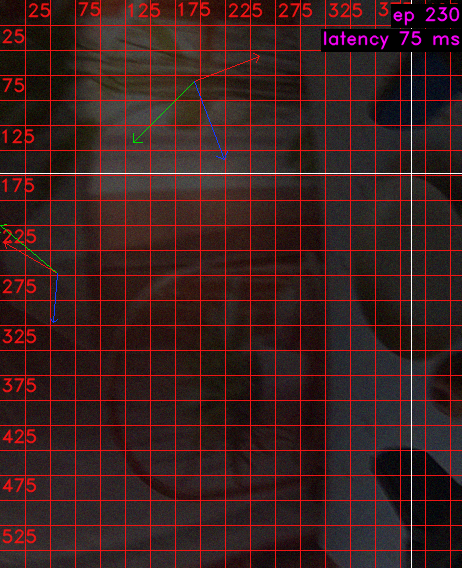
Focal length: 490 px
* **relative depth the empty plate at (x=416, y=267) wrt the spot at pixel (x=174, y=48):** -19 cm
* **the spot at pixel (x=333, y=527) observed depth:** 73 cm
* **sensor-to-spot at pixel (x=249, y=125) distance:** 76 cm
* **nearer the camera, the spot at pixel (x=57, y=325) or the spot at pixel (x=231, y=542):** the spot at pixel (x=57, y=325)
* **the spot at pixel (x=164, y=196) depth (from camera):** 72 cm
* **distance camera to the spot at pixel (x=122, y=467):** 72 cm
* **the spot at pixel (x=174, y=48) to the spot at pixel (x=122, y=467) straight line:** 65 cm
